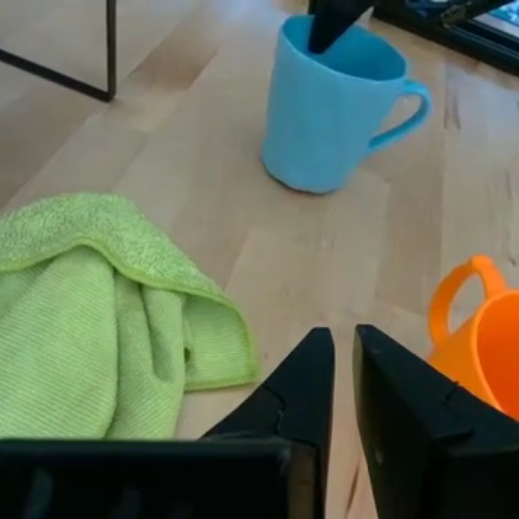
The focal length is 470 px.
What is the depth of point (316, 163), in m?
0.334
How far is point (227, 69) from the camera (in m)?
0.431
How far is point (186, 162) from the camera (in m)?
0.342
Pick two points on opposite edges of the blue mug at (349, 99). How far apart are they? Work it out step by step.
True size ≈ 11.2 cm
Edge pixels: (336, 187), (361, 28)
Apparent size = sqrt((361 - 336)^2 + (187 - 28)^2) = 161 px
